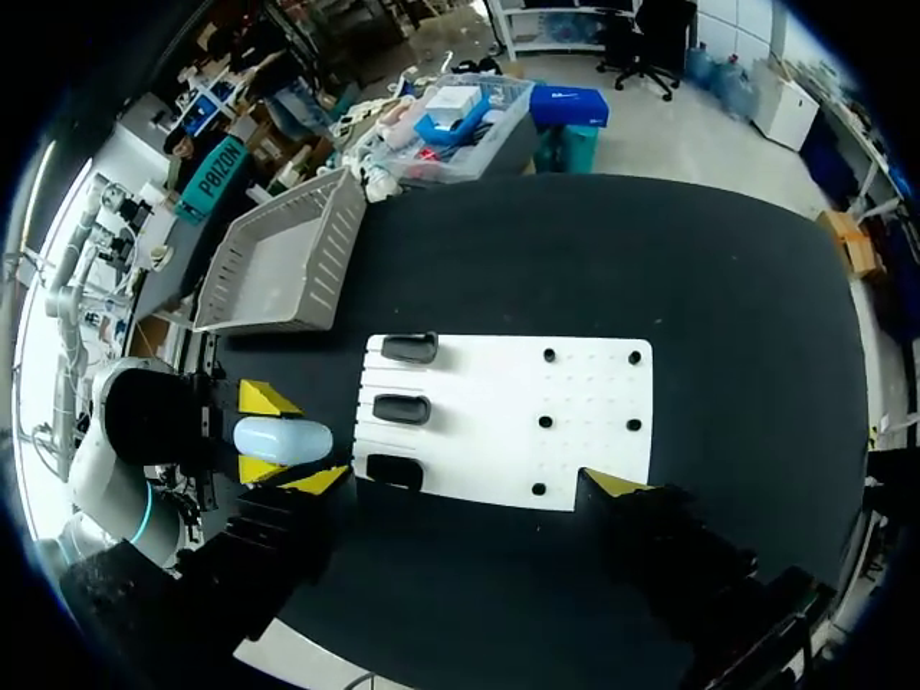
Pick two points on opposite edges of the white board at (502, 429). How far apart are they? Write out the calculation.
Actual span ~ 15.7 cm
Edge pixels: (500, 503), (506, 337)
Span in the image = sqrt((506 - 500)**2 + (503 - 337)**2) = 166 px
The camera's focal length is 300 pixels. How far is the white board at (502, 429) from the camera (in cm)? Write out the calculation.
Depth = focal length * actual span / span in the image = 300 * 15.7 / 166 = 28.4 cm
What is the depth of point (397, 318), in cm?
34.3
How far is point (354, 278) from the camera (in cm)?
38.1
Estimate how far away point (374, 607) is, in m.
0.264
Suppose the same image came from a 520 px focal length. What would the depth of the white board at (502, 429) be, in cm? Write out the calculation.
Depth = focal length * actual span / span in the image = 520 * 15.7 / 166 = 49.2 cm
